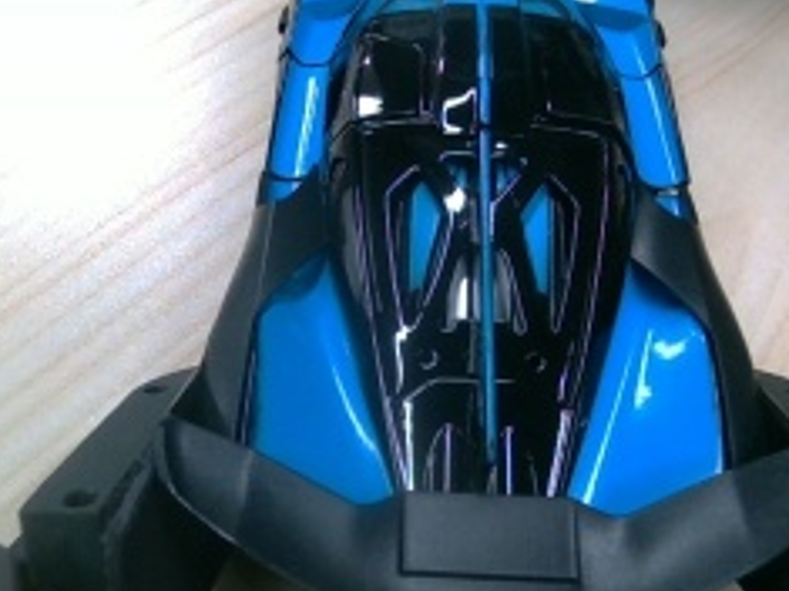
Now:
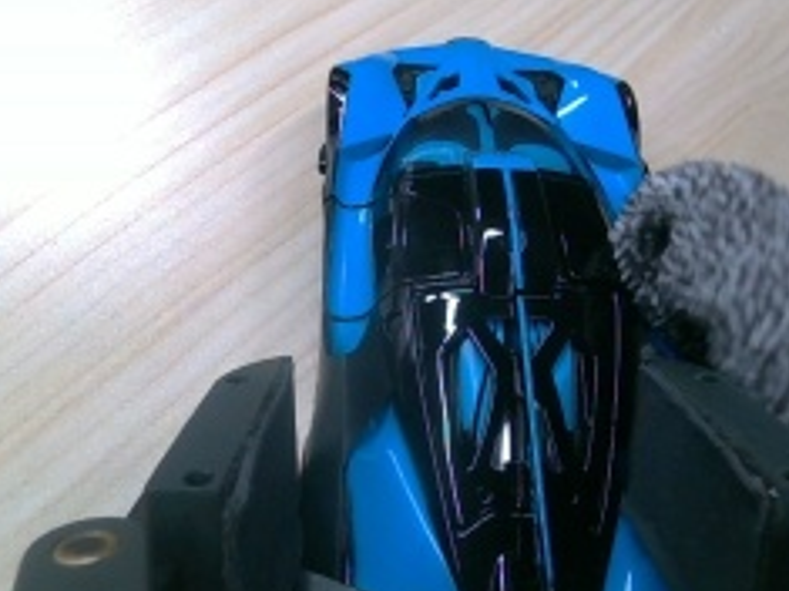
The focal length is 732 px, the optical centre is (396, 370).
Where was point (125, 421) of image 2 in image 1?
[59, 336]
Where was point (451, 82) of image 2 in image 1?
out of view
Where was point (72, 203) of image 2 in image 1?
[17, 103]
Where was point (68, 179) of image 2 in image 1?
[15, 79]
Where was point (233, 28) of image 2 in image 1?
out of view
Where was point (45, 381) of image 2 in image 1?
out of view
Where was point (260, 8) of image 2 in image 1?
out of view
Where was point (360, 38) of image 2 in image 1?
out of view
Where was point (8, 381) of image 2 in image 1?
out of view
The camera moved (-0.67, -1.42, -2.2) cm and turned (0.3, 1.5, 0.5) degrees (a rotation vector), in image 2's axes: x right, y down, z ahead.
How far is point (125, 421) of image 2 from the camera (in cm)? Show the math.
Same point in image 1: (59, 336)
Lens distortion: small
Without the rotation = (59, 336) rotated by (-0.3, -1.5, -0.5) degrees = (35, 343)
Parallax in x = 35 - 125 = -90 px
Pixels from centre = 35 - 396 = -361 px
Depth = (focal length * move right - pixels from centre * move ahead) / parallax = (732 * (-0.67) - (-361) * (-2.2)) / (-90) = (-490.44 - 794.2) / (-90) = -1284.64 / (-90) = 14.3 cm
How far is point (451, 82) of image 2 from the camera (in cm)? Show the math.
Same point in image 1: out of view, so can't triangulate
Depth by eye ~ 15.0 cm
